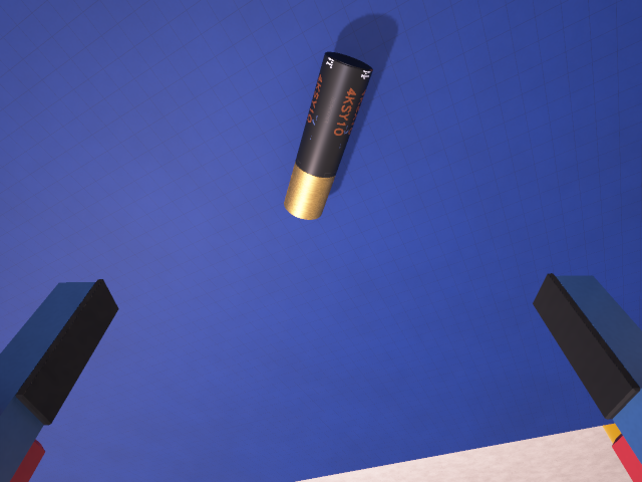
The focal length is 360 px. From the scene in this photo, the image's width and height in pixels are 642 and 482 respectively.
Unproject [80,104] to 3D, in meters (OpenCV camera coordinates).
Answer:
(-0.100, -0.056, 0.149)

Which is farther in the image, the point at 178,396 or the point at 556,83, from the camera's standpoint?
the point at 178,396

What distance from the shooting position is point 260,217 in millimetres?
180

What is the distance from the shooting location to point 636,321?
22.1 cm

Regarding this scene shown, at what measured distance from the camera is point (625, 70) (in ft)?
0.447

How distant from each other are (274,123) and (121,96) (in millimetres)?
63

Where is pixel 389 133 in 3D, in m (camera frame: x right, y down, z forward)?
(0.029, -0.046, 0.153)

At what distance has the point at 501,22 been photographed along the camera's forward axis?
5.03 inches

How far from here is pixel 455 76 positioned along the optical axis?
139 mm

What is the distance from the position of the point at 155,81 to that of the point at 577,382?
0.325 metres

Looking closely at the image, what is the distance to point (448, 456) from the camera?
217.7 centimetres

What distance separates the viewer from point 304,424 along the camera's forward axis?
30.9 cm

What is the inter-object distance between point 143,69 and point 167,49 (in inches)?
0.51

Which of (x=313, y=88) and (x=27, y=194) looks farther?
(x=27, y=194)

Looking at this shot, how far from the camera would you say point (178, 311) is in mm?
225

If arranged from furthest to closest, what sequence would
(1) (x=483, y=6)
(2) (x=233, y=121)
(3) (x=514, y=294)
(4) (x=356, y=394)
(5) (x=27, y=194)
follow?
(4) (x=356, y=394) > (3) (x=514, y=294) > (5) (x=27, y=194) > (2) (x=233, y=121) > (1) (x=483, y=6)

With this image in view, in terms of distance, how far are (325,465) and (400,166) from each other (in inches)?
12.86
